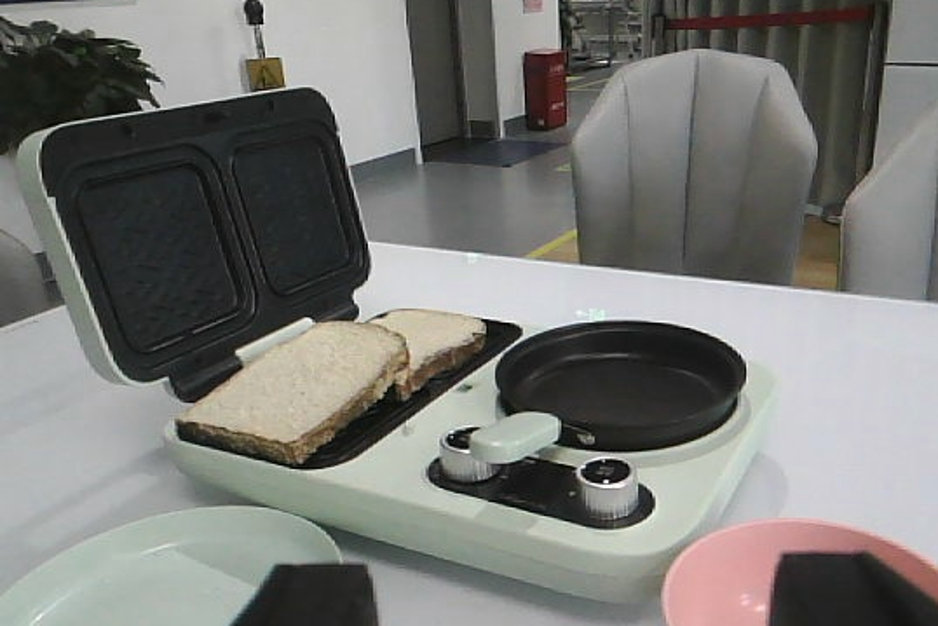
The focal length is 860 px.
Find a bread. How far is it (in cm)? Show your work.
Position in the image: (297, 396)
Opposite edges: (228, 448), (385, 329)
Size in the image = sqrt((385 - 228)^2 + (448 - 329)^2) = 197 px
Actual size: about 13.6 cm
Depth = focal length * actual size / size in the image = 860 * 13.6 / 197 = 59.4 cm
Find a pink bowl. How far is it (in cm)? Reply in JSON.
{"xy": [719, 581], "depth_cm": 41.8}
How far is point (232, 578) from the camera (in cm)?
49.8
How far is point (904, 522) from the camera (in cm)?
53.2
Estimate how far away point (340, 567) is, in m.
0.110
